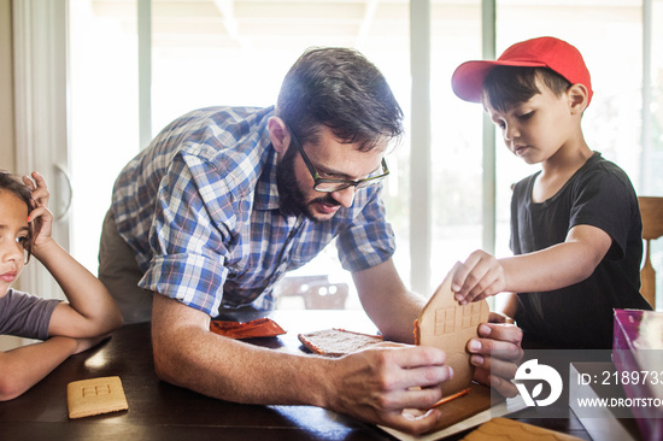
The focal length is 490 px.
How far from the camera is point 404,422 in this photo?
762 mm

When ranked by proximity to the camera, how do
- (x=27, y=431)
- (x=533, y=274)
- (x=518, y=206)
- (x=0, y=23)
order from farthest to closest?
(x=0, y=23) > (x=518, y=206) > (x=533, y=274) > (x=27, y=431)

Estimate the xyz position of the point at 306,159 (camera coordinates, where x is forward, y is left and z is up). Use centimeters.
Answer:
(120, 6, 15)

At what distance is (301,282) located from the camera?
106 inches

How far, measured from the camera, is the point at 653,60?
7.49 ft

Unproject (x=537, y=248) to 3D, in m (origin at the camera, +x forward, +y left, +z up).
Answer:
(1.20, -0.48, -0.07)

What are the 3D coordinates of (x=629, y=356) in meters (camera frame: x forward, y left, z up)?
(0.73, -0.42, -0.19)

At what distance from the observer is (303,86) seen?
120 cm

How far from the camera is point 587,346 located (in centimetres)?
115

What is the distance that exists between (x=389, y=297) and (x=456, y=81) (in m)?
0.62

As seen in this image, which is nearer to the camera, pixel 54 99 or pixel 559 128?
pixel 559 128

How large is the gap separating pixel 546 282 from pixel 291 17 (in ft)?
6.93

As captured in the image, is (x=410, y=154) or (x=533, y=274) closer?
(x=533, y=274)

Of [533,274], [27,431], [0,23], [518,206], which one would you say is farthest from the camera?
[0,23]

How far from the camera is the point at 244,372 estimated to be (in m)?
0.89

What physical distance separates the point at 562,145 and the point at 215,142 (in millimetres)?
814

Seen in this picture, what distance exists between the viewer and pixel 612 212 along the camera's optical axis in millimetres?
1065

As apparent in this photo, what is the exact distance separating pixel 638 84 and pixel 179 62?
2.19 m

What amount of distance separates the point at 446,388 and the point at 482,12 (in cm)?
206

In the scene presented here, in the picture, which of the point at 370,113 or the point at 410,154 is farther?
the point at 410,154

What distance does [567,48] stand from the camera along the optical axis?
45.0 inches

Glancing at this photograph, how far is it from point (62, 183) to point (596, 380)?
234 cm

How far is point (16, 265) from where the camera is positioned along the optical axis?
108 centimetres
